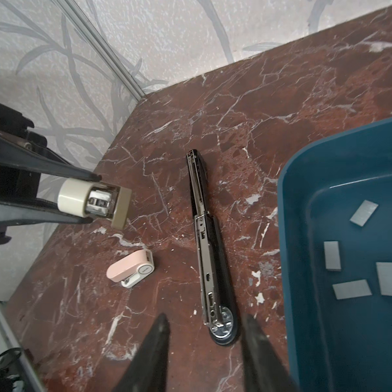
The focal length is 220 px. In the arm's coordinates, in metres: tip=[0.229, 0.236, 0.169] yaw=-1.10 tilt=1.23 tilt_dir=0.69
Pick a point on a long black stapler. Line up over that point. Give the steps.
Long black stapler: pixel (210, 244)
Going straight down, the gripper lands at: (292, 360)
Gap right in the image ≈ -0.066 m
Gap up in the image ≈ 0.115 m
Image right, in the arm's axes = (cos(yaw), sin(yaw)) = (cos(-1.10), sin(-1.10)) = (0.454, -0.891)
Image up, in the arm's axes = (-sin(yaw), cos(yaw)) = (0.891, 0.454)
Move = gap right × image right + gap up × image up = -0.066 × (0.454, -0.891) + 0.115 × (0.891, 0.454) = (0.073, 0.111) m
Target = tip + move = (0.229, 0.236) + (0.073, 0.111) = (0.302, 0.347) m
Distance to move = √(0.073² + 0.111²) = 0.133 m
Lined up before moving (within 0.02 m)? 0.133 ≥ 0.02, so no
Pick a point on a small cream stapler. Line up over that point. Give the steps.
Small cream stapler: pixel (92, 203)
Going straight down, the gripper lands at: (292, 360)
Gap right in the image ≈ -0.061 m
Gap up in the image ≈ 0.066 m
Image right, in the arm's axes = (cos(yaw), sin(yaw)) = (cos(-1.10), sin(-1.10)) = (0.454, -0.891)
Image up, in the arm's axes = (-sin(yaw), cos(yaw)) = (0.891, 0.454)
Move = gap right × image right + gap up × image up = -0.061 × (0.454, -0.891) + 0.066 × (0.891, 0.454) = (0.031, 0.084) m
Target = tip + move = (0.229, 0.236) + (0.031, 0.084) = (0.260, 0.320) m
Distance to move = √(0.031² + 0.084²) = 0.090 m
Lined up before moving (within 0.02 m)? 0.090 ≥ 0.02, so no
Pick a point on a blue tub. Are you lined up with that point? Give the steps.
Blue tub: pixel (290, 221)
Going straight down, the gripper lands at: (292, 360)
Gap right in the image ≈ 0.036 m
Gap up in the image ≈ 0.100 m
Image right, in the arm's axes = (cos(yaw), sin(yaw)) = (cos(-1.10), sin(-1.10)) = (0.454, -0.891)
Image up, in the arm's axes = (-sin(yaw), cos(yaw)) = (0.891, 0.454)
Move = gap right × image right + gap up × image up = 0.036 × (0.454, -0.891) + 0.100 × (0.891, 0.454) = (0.105, 0.013) m
Target = tip + move = (0.229, 0.236) + (0.105, 0.013) = (0.334, 0.249) m
Distance to move = √(0.105² + 0.013²) = 0.106 m
Lined up (within 0.02 m)? 0.106 ≥ 0.02, so no
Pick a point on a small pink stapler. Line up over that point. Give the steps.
Small pink stapler: pixel (130, 268)
Going straight down, the gripper lands at: (292, 360)
Gap right in the image ≈ -0.195 m
Gap up in the image ≈ 0.113 m
Image right, in the arm's axes = (cos(yaw), sin(yaw)) = (cos(-1.10), sin(-1.10)) = (0.454, -0.891)
Image up, in the arm's axes = (-sin(yaw), cos(yaw)) = (0.891, 0.454)
Move = gap right × image right + gap up × image up = -0.195 × (0.454, -0.891) + 0.113 × (0.891, 0.454) = (0.012, 0.225) m
Target = tip + move = (0.229, 0.236) + (0.012, 0.225) = (0.241, 0.461) m
Distance to move = √(0.012² + 0.225²) = 0.225 m
Lined up before moving (within 0.02 m)? 0.225 ≥ 0.02, so no
